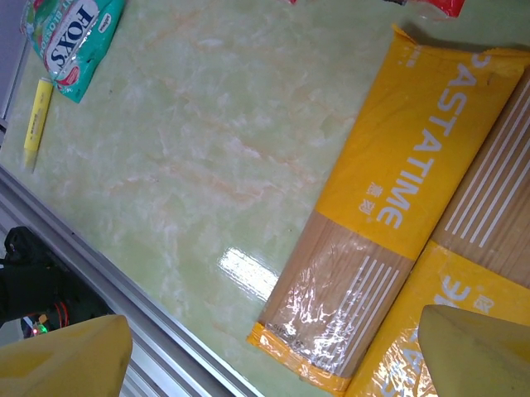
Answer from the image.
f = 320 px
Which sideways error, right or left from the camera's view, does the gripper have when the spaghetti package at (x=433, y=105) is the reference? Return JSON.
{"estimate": "left"}
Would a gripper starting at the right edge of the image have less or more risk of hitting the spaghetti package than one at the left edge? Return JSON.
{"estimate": "more"}
